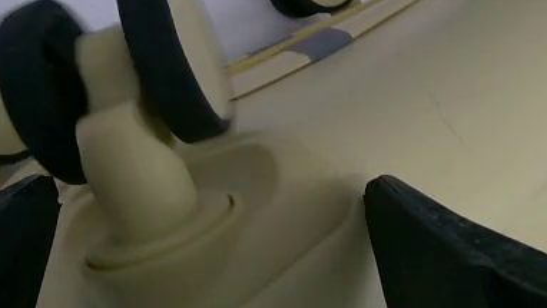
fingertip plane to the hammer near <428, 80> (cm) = not in the image
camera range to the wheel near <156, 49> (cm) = 12.5
